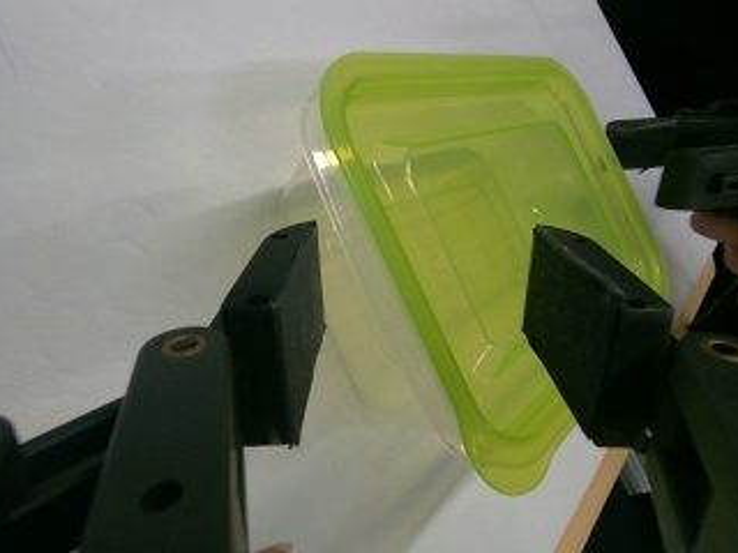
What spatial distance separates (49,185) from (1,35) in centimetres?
3.9

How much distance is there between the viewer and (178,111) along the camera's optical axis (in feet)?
0.478

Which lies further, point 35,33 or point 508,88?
point 508,88

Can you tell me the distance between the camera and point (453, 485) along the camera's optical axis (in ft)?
0.542

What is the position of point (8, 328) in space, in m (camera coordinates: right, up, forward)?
(-0.074, -0.011, 0.106)

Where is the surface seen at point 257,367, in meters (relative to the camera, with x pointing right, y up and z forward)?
(-0.017, -0.014, 0.077)

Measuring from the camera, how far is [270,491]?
0.127 metres

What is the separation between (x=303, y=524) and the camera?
13.0cm

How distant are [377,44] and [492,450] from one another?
175 millimetres

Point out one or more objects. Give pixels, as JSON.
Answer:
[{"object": "box", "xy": [480, 243]}]

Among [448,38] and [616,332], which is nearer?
[616,332]

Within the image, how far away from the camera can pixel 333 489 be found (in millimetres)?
138

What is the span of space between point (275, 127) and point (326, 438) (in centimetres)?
10.0

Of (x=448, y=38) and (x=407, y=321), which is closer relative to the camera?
(x=407, y=321)

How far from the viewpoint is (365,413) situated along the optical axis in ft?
0.502

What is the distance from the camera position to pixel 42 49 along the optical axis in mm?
128

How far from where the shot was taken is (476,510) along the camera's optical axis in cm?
16.8

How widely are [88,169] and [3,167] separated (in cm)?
1.7
